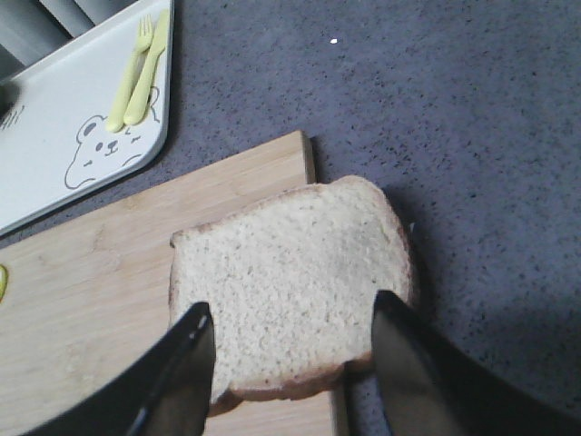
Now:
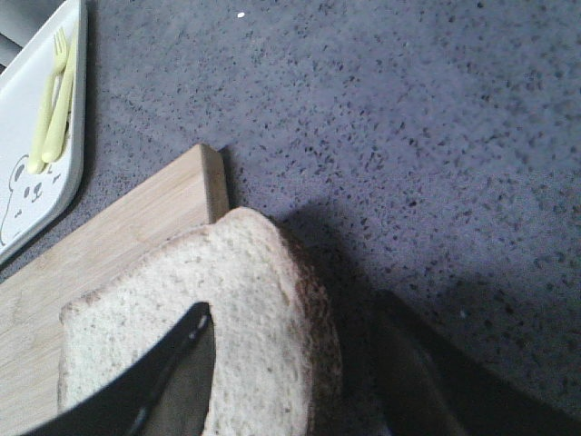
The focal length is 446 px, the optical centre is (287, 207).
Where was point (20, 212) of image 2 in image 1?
[90, 162]
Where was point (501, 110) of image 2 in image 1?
[543, 143]
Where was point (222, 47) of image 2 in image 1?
[315, 62]
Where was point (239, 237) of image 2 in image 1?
[349, 195]
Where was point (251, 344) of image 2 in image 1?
[357, 265]
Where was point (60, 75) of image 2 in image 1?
[143, 54]
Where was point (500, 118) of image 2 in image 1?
[542, 149]
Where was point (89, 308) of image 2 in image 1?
[201, 235]
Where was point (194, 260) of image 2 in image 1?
[308, 207]
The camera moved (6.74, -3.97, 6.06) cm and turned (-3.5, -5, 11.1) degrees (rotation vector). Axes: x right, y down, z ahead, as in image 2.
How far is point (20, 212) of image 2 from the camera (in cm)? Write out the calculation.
Match in image 1: (90, 162)
Lens distortion: small
With the camera's turn undone = (90, 162) rotated by (3.5, 5, -11.1) degrees = (126, 171)
Disparity in x = 126 - 20 = 106 px
Pixels from centre = 126 - 287 = -161 px
Depth = (focal length * move right - pixels from centre * move ahead) / disparity = (446 * 6.74 - (-161) * 6.06) / 106 = (3006.04 - (-975.66)) / 106 = 3981.7 / 106 = 37.6 cm
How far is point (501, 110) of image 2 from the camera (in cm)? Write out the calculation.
Match in image 1: (543, 143)
Lens distortion: small
With the camera's turn undone = (543, 143) rotated by (3.5, 5, -11.1) degrees = (580, 55)
Disparity in x = 580 - 501 = 79 px
Pixels from centre = 580 - 287 = 293 px
Depth = (focal length * move right - pixels from centre * move ahead) / disparity = (446 * 6.74 - 293 * 6.06) / 79 = (3006.04 - 1775.58) / 79 = 1230.46 / 79 = 15.6 cm
